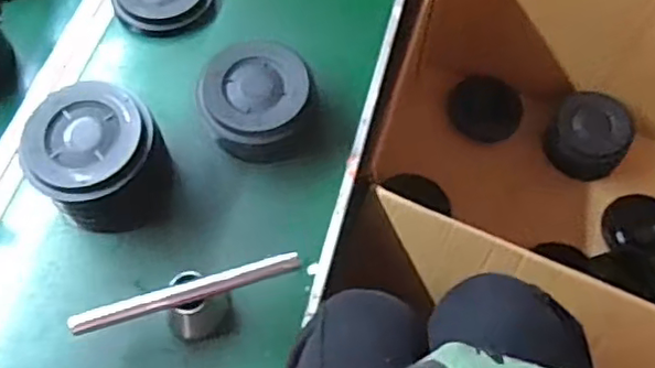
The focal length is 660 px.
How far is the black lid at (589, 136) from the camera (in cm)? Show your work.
Opposite edges: (542, 138), (634, 138)
Actual size ~ 15.0 cm
Size in the image = 634 - 542 = 92 px
Depth = focal length * actual size / size in the image = 660 * 15.0 / 92 = 107.6 cm
